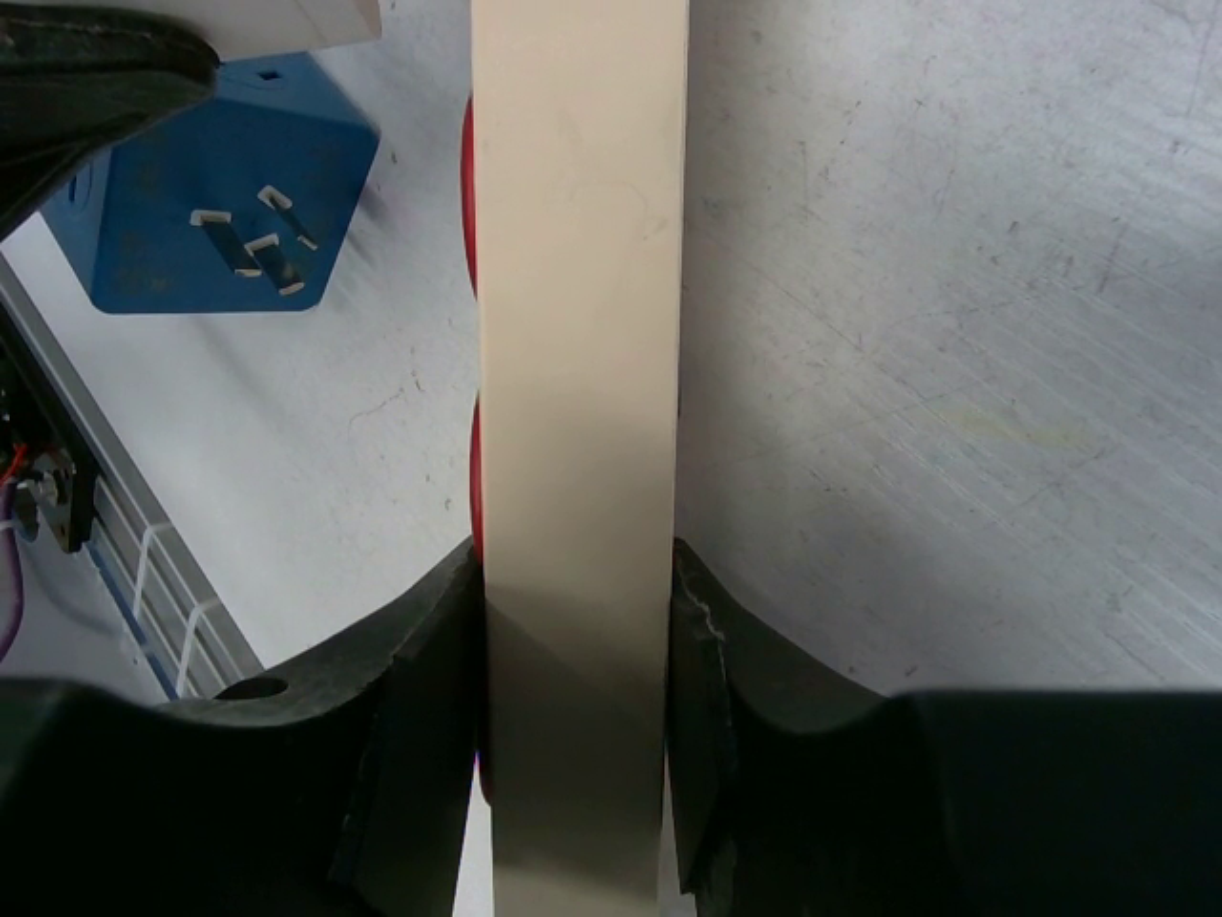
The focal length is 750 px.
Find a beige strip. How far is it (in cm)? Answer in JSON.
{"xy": [579, 77], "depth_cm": 9.5}
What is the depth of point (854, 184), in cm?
12.0
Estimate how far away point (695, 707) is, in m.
0.085
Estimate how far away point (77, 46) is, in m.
0.096
